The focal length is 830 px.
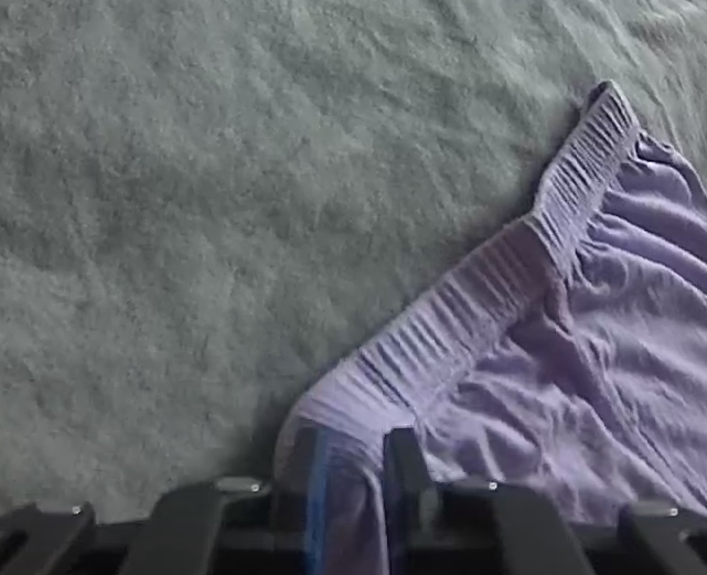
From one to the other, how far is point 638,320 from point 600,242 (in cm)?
3.6

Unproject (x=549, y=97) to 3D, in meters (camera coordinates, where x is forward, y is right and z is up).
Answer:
(0.301, 0.074, 0.071)

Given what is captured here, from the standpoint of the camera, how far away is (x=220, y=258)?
194mm

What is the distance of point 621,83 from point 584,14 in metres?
0.035

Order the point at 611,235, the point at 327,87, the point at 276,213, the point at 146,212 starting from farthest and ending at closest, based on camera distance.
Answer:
the point at 611,235
the point at 327,87
the point at 276,213
the point at 146,212

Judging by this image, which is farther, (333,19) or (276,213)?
(333,19)

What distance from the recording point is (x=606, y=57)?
0.343 metres

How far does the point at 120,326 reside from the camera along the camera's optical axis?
0.173m

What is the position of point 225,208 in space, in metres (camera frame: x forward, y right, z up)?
(0.198, -0.031, 0.019)

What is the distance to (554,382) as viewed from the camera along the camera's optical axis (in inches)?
9.80

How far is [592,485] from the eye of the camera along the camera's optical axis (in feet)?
0.803

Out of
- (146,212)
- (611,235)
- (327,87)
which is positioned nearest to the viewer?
(146,212)

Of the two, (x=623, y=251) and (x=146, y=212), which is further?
(x=623, y=251)

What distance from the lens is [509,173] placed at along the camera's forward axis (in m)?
0.271

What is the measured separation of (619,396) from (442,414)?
0.088m

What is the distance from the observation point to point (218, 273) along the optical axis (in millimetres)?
193

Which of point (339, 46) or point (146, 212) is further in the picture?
point (339, 46)

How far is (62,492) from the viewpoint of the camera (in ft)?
0.503

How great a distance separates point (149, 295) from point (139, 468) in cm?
3.8

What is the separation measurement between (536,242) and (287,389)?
0.308 feet

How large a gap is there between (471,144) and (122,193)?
0.124m

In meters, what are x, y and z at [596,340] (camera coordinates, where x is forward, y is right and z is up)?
(0.268, 0.081, -0.018)

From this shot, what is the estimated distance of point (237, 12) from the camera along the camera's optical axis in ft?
0.710
